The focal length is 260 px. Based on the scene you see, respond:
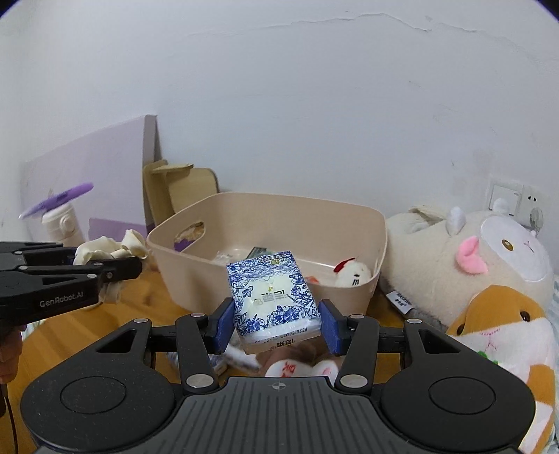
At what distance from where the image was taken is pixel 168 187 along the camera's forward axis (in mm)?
635

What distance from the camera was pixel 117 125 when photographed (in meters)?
0.595

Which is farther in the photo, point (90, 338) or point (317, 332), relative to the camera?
point (90, 338)

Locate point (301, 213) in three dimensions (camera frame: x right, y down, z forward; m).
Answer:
(0.038, -0.051, 0.427)

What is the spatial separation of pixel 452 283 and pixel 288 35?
50.8 cm

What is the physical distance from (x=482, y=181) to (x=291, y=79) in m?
0.430

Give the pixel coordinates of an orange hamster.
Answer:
[503, 335]

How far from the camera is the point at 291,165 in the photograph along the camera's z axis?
1.744 feet

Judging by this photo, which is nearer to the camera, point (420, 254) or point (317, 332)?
point (317, 332)

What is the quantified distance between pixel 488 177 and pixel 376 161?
242mm

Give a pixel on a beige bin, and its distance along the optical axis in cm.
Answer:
(196, 279), 29.1 cm

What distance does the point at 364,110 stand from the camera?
42.3 centimetres

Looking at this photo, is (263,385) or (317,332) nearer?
(263,385)

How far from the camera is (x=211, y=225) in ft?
1.503

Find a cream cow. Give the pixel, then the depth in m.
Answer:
[454,265], 0.236 m

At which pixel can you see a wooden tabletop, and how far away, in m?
[87, 329], 0.322 m

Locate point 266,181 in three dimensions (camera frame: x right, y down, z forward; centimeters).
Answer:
(-2.6, -14.1, 57.1)

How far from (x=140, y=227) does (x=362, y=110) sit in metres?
0.617

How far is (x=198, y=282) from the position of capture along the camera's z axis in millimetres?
293

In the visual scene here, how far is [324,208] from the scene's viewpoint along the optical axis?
0.406 m

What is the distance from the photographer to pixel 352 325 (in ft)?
0.328
